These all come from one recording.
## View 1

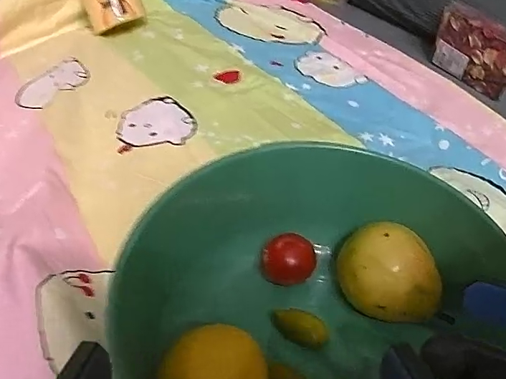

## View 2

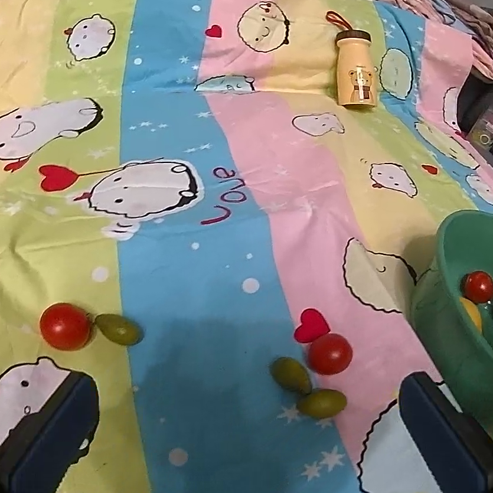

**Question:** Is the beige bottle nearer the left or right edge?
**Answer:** right

